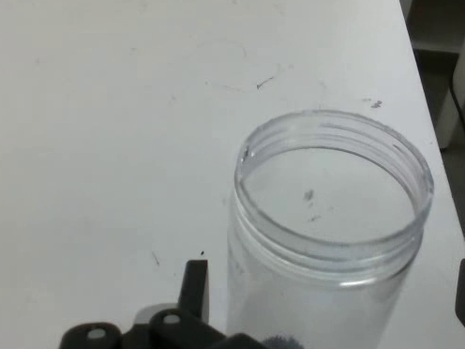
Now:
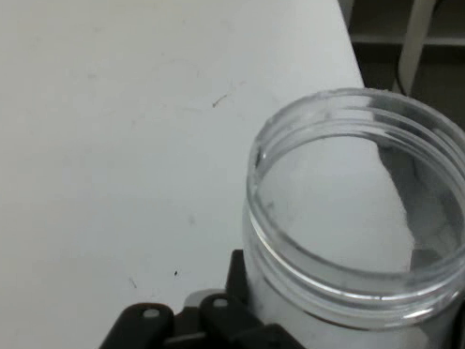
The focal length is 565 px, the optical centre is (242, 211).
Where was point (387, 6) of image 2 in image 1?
[447, 13]
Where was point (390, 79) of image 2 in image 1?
[443, 87]
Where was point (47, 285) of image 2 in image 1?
[65, 254]
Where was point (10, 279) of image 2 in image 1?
[28, 244]
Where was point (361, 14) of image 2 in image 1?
[419, 20]
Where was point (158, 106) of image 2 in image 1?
[200, 84]
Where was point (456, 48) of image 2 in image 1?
out of view
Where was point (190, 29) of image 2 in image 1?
[240, 10]
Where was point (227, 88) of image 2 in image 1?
[273, 71]
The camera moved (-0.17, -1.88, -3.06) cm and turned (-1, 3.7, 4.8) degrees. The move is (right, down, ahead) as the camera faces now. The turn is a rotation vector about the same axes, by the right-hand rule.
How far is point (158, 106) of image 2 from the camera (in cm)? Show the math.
In image 1: (200, 84)
Lens distortion: small
Without the rotation = (200, 84) rotated by (1, -3.7, -4.8) degrees = (152, 78)
Parallax in y = 78 - 106 = -28 px
Pixels from centre = 78 - 211 = -133 px
Depth = (focal length * move down - pixels from centre * move ahead) / parallax = (565 * (-1.88) - (-133) * (-3.06)) / (-28) = (-1062.2 - 406.98) / (-28) = -1469.18 / (-28) = 52.5 cm
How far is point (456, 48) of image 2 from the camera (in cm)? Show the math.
In image 1: out of view, so can't triangulate
Estimated depth ~ 155.7 cm
